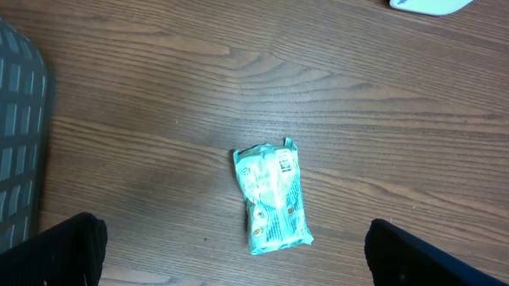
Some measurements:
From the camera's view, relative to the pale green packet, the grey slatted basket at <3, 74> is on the left.
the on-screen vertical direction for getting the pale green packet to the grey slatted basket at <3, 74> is up
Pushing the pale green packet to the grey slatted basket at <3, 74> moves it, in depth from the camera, closer
